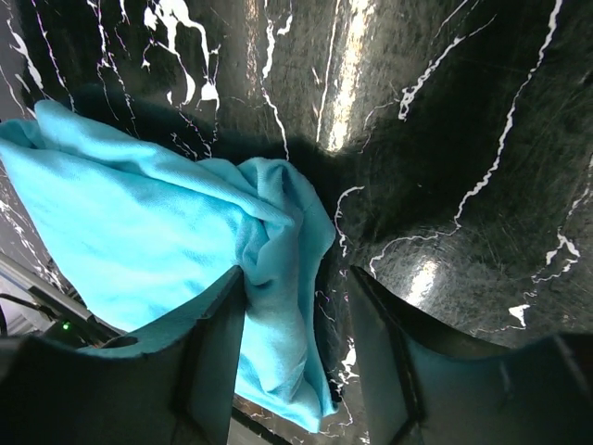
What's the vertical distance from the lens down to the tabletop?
approx. 10.9 centimeters

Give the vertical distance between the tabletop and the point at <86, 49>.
approx. 0.0 centimeters

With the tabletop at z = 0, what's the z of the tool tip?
approx. 2.4 centimeters

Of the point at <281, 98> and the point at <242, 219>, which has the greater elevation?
the point at <242, 219>

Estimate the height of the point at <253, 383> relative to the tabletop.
approx. 4.2 centimeters

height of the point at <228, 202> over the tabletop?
approx. 1.9 centimeters

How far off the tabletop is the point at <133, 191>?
approx. 2.7 centimeters

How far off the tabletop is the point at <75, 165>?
approx. 2.9 centimeters

